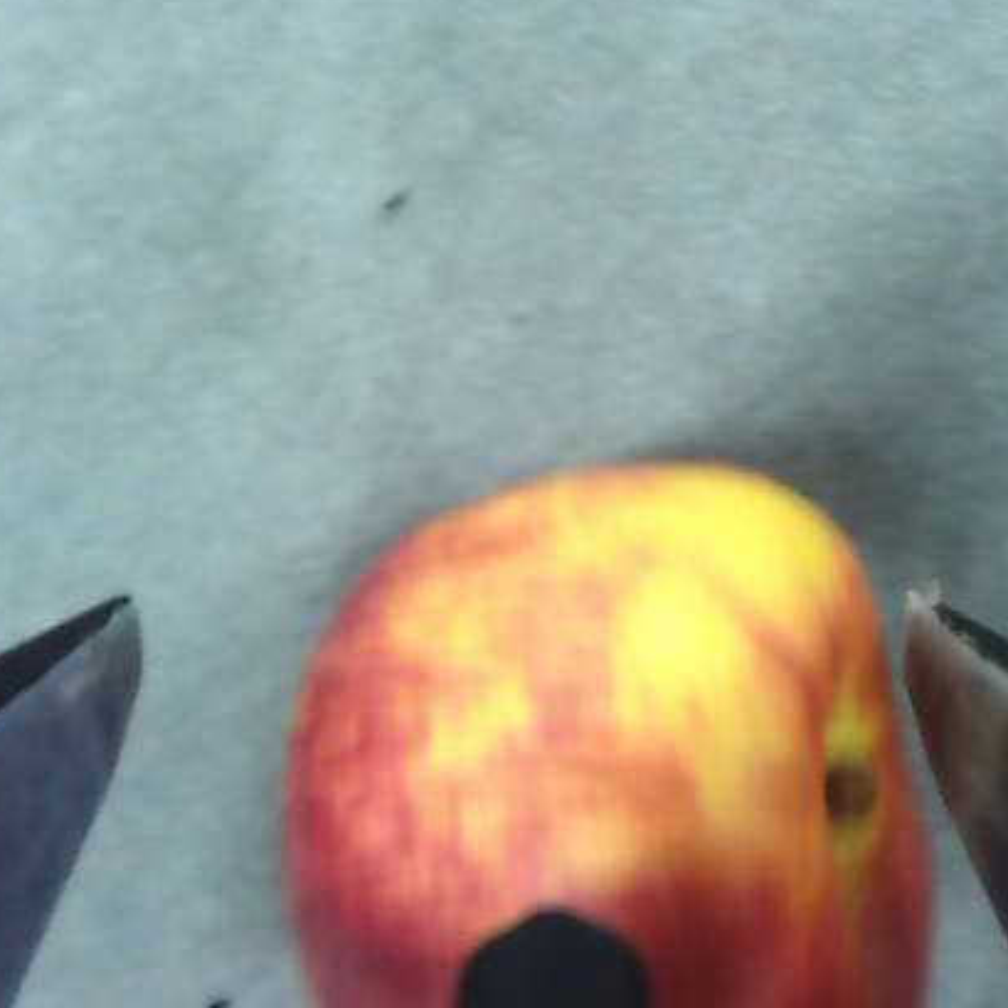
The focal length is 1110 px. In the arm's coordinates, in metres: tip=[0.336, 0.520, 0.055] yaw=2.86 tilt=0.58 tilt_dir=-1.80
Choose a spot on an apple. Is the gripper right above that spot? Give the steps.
Apple: pixel (619, 740)
Where the gripper would land: (536, 627)
Error right in the image: about 0.008 m
Error up in the image: about -0.010 m
Image right, in the arm's axes = (cos(yaw), sin(yaw)) = (cos(2.86), sin(2.86)) = (-0.961, 0.278)
Image up, in the arm's axes = (-sin(yaw), cos(yaw)) = (-0.278, -0.961)
Move = error right * image right + error up * image up = 0.008 * (-0.961, 0.278) + (-0.010) * (-0.278, -0.961) = (-0.005, 0.012) m
Target = tip + move = (0.336, 0.520) + (-0.005, 0.012) = (0.331, 0.532) m
Length of the move = sqrt((-0.005)^2 + 0.012^2) = 0.013 m
Lined up (within 0.02 m)? 0.013 < 0.02, so yes
